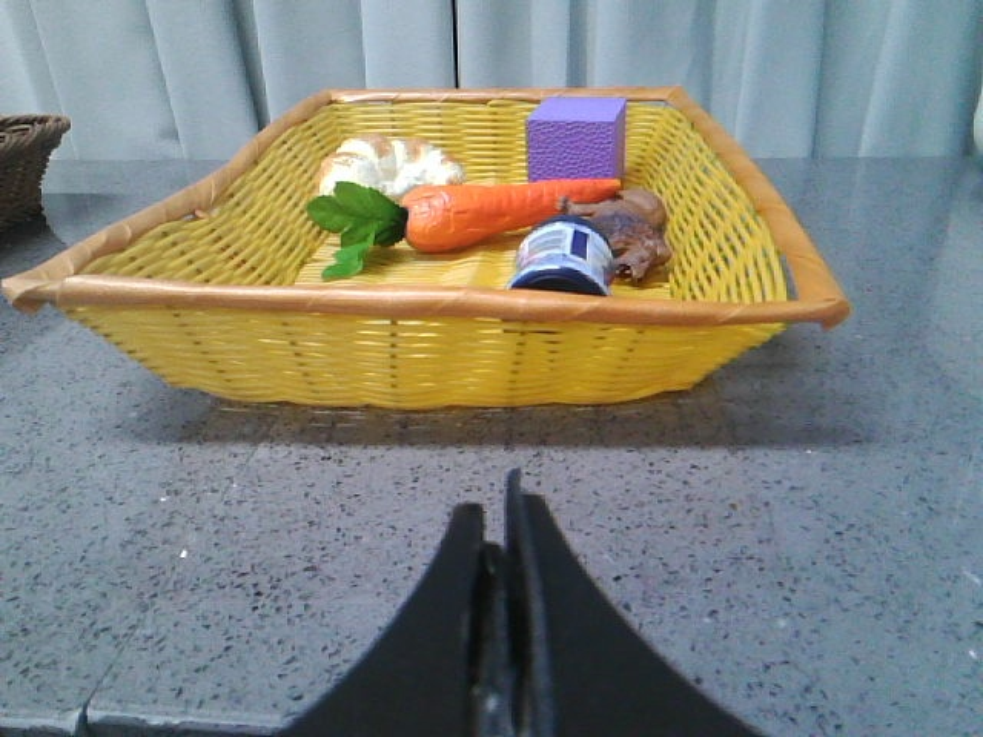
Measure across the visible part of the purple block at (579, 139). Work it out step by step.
Real span ≈ 6.4 cm
Opposite edges: (527, 139), (624, 139)
Span in the image = 624 - 527 = 97 px
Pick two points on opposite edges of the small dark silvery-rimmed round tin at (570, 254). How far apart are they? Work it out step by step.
Real span ≈ 4.4 cm
Opposite edges: (518, 250), (613, 258)
Span in the image = sqrt((613 - 518)^2 + (258 - 250)^2) = 95 px
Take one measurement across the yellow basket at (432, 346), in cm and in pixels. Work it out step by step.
Real span ≈ 29.0 cm
Opposite edges: (65, 251), (814, 247)
Span in the image = sqrt((814 - 65)^2 + (251 - 247)^2) = 749 px
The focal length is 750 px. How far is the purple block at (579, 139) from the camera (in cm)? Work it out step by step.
Depth = focal length * real span / span in the image = 750 * 6.4 / 97 = 49.5 cm
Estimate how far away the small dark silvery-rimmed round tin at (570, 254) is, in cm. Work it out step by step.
Depth = focal length * real span / span in the image = 750 * 4.4 / 95 = 34.7 cm
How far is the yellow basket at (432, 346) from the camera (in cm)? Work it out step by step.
Depth = focal length * real span / span in the image = 750 * 29.0 / 749 = 29.0 cm
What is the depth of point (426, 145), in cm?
52.2
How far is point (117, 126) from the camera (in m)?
0.76
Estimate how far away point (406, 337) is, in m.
0.26
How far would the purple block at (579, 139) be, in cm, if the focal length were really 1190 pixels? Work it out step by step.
Depth = focal length * real span / span in the image = 1190 * 6.4 / 97 = 78.5 cm
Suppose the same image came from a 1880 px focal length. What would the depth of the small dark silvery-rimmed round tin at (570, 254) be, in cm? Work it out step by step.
Depth = focal length * real span / span in the image = 1880 * 4.4 / 95 = 87.1 cm
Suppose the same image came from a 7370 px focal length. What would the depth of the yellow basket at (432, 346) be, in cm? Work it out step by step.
Depth = focal length * real span / span in the image = 7370 * 29.0 / 749 = 285.4 cm
